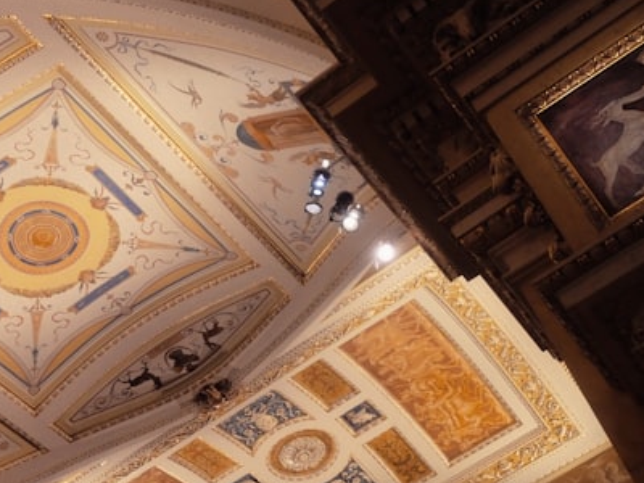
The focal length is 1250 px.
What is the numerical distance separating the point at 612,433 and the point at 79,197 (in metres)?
5.78

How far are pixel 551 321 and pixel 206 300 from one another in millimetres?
5850

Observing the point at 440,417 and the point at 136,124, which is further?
the point at 440,417

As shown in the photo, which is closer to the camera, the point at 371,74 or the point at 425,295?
the point at 371,74

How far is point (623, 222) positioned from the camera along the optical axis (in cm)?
395

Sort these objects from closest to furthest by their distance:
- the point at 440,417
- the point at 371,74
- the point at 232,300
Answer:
the point at 371,74 → the point at 232,300 → the point at 440,417

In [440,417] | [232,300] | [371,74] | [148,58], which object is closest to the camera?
[371,74]

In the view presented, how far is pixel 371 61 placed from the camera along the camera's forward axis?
5296 mm

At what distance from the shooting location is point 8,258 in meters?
9.40

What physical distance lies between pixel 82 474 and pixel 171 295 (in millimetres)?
2302

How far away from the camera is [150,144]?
29.6 feet

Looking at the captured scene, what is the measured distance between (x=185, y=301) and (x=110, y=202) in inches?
45.0

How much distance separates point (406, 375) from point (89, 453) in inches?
117

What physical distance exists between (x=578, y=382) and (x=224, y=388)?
6.40 meters

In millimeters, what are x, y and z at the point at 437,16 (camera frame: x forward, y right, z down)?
(5187, 449, -892)

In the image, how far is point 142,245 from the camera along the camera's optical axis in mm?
9600

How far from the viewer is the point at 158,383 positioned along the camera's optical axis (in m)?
10.5

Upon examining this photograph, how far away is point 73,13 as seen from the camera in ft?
26.3

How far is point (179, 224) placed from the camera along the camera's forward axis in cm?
952

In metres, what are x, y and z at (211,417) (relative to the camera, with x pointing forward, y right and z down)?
(10.79, -0.95, 1.53)

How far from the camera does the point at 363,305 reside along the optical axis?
35.1 ft

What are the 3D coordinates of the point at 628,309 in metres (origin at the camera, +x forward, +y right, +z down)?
(3.91, 0.91, 0.21)

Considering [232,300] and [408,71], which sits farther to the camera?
[232,300]
